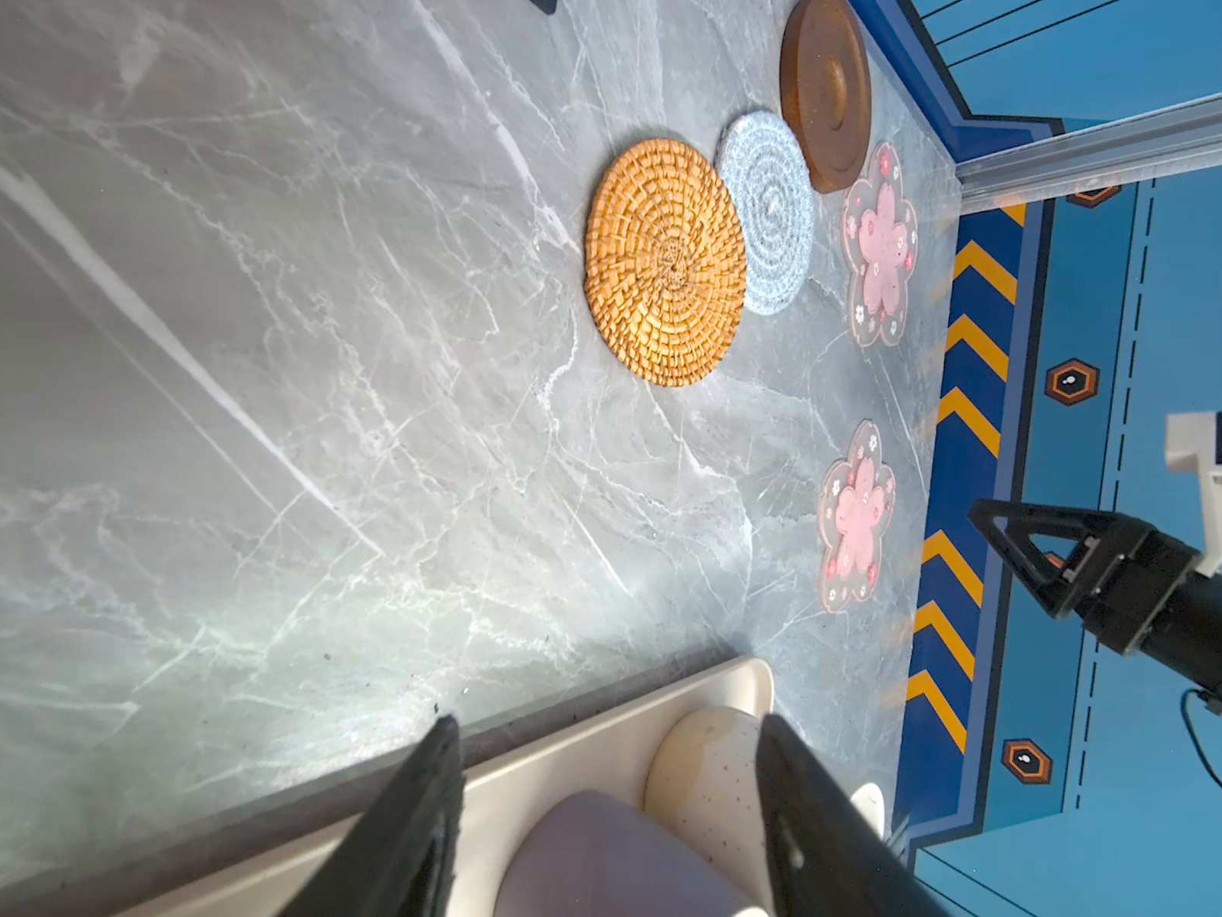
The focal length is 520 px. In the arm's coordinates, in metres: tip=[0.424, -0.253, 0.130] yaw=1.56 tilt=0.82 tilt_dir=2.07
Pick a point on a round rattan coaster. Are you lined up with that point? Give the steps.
Round rattan coaster: at (662, 247)
Going straight down, the gripper lands at: (375, 585)
Offset right in the picture ~ 0.133 m
Offset up in the picture ~ 0.126 m
Picture right, in the arm's axes = (cos(yaw), sin(yaw)) = (cos(1.56), sin(1.56)) = (0.011, 1.000)
Picture up, in the arm's axes = (-sin(yaw), cos(yaw)) = (-1.000, 0.011)
Move = offset right * picture right + offset up * picture up = 0.133 * (0.011, 1.000) + 0.126 * (-1.000, 0.011) = (-0.125, 0.134) m
Target = tip + move = (0.424, -0.253) + (-0.125, 0.134) = (0.299, -0.119) m
Length of the move = sqrt((-0.125)**2 + 0.134**2) = 0.183 m
Lined up (within 0.02 m)? 0.183 >= 0.02, so no
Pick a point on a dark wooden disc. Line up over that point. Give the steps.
Dark wooden disc: at (821, 71)
Going straight down, the gripper lands at: (375, 585)
Offset right in the picture ~ 0.282 m
Offset up in the picture ~ 0.255 m
Picture right, in the arm's axes = (cos(yaw), sin(yaw)) = (cos(1.56), sin(1.56)) = (0.011, 1.000)
Picture up, in the arm's axes = (-sin(yaw), cos(yaw)) = (-1.000, 0.011)
Move = offset right * picture right + offset up * picture up = 0.282 * (0.011, 1.000) + 0.255 * (-1.000, 0.011) = (-0.252, 0.285) m
Target = tip + move = (0.424, -0.253) + (-0.252, 0.285) = (0.172, 0.032) m
Length of the move = sqrt((-0.252)**2 + 0.285**2) = 0.380 m
Lined up before moving (within 0.02 m)? 0.380 >= 0.02, so no
